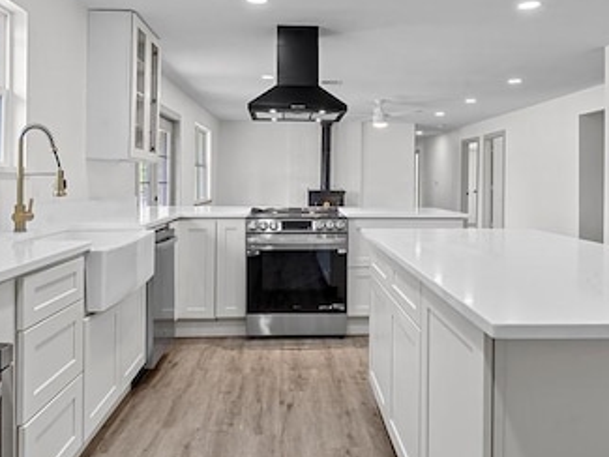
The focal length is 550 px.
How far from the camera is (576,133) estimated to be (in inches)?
268

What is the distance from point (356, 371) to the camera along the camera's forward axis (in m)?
3.45

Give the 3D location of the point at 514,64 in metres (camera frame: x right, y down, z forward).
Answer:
(2.07, -1.63, 5.24)

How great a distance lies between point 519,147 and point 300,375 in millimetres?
6497

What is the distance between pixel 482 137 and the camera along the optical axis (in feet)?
33.0

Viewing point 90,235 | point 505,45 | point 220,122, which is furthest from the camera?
point 220,122

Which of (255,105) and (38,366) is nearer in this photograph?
(38,366)

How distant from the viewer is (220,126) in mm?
9434

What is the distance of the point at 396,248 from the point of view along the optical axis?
7.30 ft

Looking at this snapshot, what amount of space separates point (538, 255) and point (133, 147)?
269 cm

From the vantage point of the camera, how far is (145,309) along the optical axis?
317 cm

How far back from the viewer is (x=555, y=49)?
4.63 m

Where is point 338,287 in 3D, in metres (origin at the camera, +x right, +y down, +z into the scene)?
(0.26, 0.43, 4.17)

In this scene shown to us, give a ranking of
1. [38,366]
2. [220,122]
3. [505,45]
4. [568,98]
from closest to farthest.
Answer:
[38,366], [505,45], [568,98], [220,122]

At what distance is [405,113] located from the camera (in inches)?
345

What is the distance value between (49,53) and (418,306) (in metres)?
2.54

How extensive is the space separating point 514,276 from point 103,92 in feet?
9.82

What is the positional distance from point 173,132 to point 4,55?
12.4 feet

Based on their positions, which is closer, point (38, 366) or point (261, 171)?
point (38, 366)

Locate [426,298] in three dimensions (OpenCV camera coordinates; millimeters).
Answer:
(380, 213, 1708)

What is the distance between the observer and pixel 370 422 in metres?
2.68

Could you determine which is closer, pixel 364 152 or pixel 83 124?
pixel 83 124

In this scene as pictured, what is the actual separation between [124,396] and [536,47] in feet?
13.7
